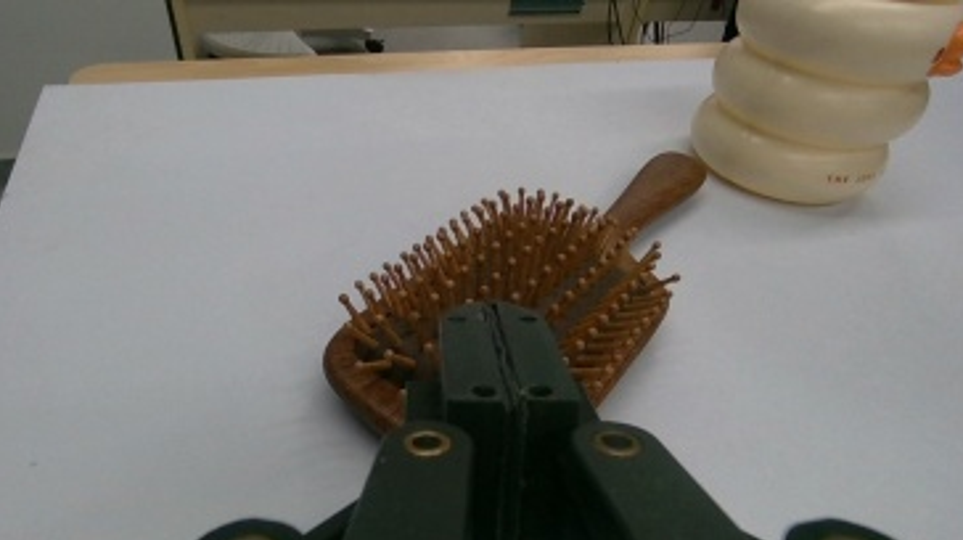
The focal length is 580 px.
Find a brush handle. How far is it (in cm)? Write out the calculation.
Position in the image: (668, 178)
Endpoints: (638, 173), (670, 205)
Size in pixels = √((670 - 638)² + (205 - 173)²) = 45 px
Actual size ≈ 2.3 cm
Distance from the camera = focal length · actual size / size in pixels = 580 · 2.3 / 45 = 29.6 cm
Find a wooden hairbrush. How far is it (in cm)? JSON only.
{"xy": [533, 250], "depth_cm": 19.6}
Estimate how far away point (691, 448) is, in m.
0.189
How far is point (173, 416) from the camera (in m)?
0.182
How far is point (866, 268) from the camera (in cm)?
27.5
